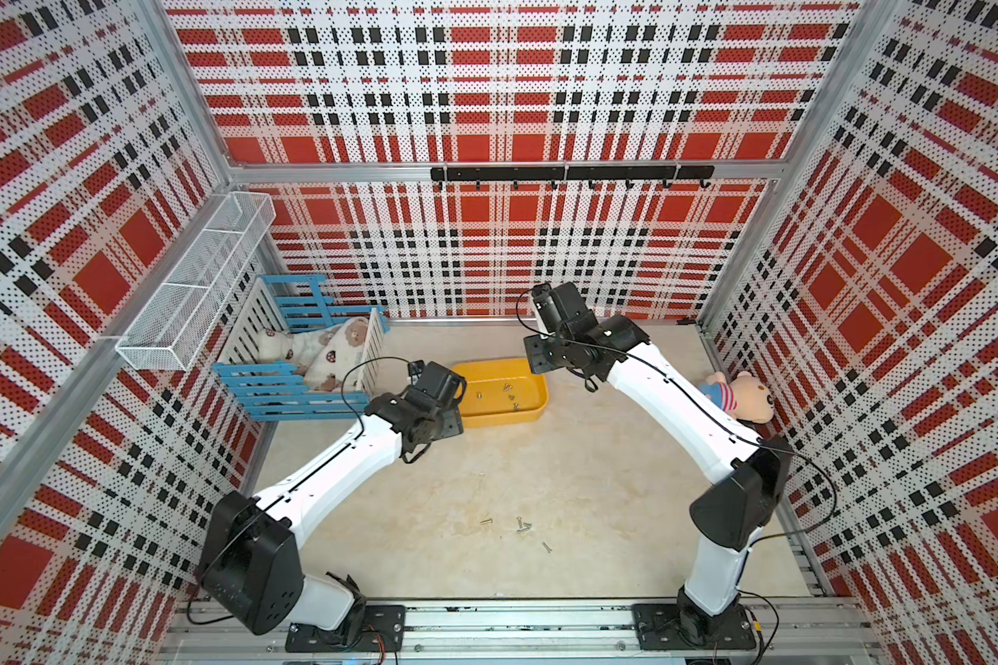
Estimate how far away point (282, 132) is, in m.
0.864
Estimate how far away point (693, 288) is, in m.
1.196
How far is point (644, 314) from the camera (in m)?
1.267
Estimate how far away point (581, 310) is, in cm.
61.3
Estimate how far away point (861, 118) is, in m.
0.764
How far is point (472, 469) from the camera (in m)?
0.959
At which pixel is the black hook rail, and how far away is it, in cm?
(667, 173), 90.5 cm
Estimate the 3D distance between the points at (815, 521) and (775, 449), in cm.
58.6
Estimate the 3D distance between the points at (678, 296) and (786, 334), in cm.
31.7
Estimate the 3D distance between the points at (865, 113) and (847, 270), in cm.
27.2
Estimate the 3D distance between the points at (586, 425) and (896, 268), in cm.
61.9
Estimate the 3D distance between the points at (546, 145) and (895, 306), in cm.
68.3
